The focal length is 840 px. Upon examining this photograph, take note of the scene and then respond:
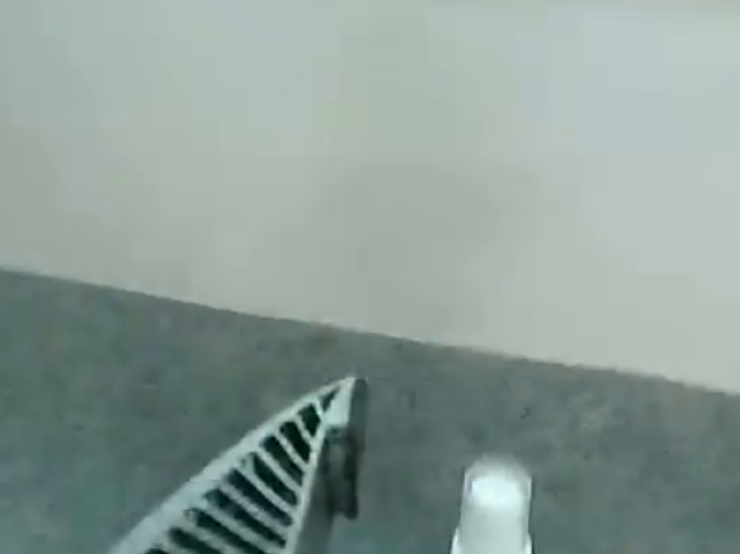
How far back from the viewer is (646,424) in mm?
379

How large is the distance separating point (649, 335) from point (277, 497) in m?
0.311

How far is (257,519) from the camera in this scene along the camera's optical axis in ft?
0.326

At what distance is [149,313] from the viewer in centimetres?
48.2

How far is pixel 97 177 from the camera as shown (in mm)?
441

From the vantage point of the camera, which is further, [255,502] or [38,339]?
[38,339]

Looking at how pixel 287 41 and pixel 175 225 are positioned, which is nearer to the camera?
pixel 287 41

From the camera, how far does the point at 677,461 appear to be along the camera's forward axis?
0.365 metres

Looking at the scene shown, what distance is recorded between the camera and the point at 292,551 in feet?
0.314

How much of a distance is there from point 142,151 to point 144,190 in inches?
1.04

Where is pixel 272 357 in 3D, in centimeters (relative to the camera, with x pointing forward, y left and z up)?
(44.5, 5.0, -4.2)

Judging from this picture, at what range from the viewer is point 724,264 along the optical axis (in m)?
0.337

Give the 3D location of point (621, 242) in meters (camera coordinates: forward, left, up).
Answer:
(0.349, -0.107, 0.015)

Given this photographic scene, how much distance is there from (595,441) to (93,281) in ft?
0.988

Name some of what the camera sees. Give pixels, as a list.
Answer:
- capped bottle [489,532]

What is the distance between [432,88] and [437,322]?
0.453 feet

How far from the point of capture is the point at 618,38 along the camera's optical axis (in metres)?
0.283

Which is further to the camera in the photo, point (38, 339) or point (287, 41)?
point (38, 339)
